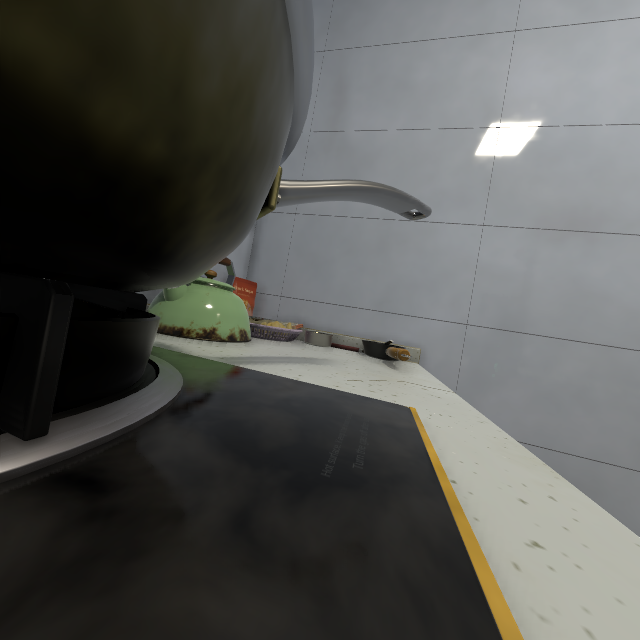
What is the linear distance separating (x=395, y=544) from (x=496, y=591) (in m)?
0.025

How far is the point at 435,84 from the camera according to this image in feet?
2.604

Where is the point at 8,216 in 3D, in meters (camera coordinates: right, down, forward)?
(-0.079, -0.026, 0.063)

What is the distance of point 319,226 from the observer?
860 mm

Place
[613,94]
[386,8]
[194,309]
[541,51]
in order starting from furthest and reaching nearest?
[386,8] > [541,51] > [613,94] > [194,309]

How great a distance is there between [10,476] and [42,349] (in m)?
0.036

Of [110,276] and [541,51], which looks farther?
[541,51]

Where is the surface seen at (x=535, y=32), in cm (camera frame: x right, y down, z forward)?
(63.9, -85.2, 73.4)

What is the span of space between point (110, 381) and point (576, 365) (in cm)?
96.4

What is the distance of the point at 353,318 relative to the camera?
0.813m

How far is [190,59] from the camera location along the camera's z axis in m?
0.068

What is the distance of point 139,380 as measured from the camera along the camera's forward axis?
0.503 feet

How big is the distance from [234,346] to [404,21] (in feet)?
3.932

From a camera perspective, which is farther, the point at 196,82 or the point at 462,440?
the point at 462,440

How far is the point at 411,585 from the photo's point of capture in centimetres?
6.0

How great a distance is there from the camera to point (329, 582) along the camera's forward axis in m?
0.058

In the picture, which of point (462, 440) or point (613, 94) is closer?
point (462, 440)

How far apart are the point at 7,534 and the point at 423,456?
0.481 ft

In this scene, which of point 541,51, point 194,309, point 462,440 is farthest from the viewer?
point 541,51

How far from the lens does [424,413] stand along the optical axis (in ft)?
0.774

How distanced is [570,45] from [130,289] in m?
1.266

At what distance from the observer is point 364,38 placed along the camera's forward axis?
860 millimetres

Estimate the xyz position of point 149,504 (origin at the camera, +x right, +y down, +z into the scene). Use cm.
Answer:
(-4.9, 5.2, 7.0)
